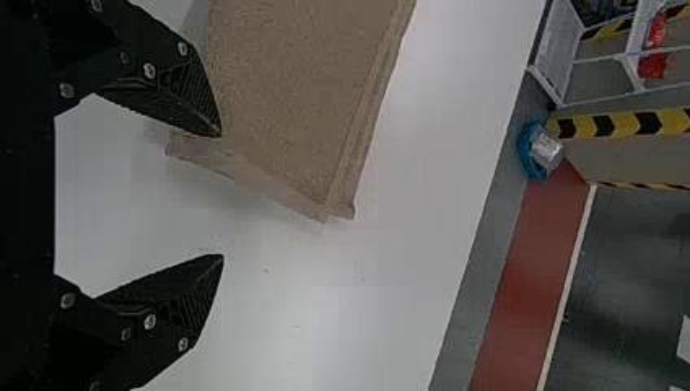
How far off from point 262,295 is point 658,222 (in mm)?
4698

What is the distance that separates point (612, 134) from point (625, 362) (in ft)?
9.114

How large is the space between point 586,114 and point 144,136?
2298mm

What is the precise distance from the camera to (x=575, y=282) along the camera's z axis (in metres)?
2.582

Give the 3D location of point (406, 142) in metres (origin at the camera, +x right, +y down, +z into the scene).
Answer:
(0.060, -0.056, 0.383)

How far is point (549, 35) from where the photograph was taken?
1938 millimetres

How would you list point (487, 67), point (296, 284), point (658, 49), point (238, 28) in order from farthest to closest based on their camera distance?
1. point (658, 49)
2. point (487, 67)
3. point (296, 284)
4. point (238, 28)

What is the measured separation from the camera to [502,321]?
2034 millimetres

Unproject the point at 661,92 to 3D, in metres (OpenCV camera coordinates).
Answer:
(1.532, -0.502, 1.726)

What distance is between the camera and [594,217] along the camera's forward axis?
2.697 m

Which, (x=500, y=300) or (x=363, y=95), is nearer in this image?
(x=363, y=95)

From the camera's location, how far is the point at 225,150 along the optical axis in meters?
0.257

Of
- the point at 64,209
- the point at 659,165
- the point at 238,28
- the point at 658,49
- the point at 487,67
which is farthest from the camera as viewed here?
the point at 659,165

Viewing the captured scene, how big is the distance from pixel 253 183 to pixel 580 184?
2.817 metres

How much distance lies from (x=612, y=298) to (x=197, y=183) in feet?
12.546

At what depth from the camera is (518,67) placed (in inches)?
19.61

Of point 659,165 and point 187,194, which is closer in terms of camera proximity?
point 187,194

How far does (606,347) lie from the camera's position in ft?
10.051

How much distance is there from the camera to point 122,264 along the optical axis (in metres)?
0.239

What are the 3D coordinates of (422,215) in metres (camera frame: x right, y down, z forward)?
(0.083, 0.025, 0.406)

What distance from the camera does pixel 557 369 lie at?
2.525m

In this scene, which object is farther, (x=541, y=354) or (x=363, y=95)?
(x=541, y=354)

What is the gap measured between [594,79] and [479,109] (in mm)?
2056
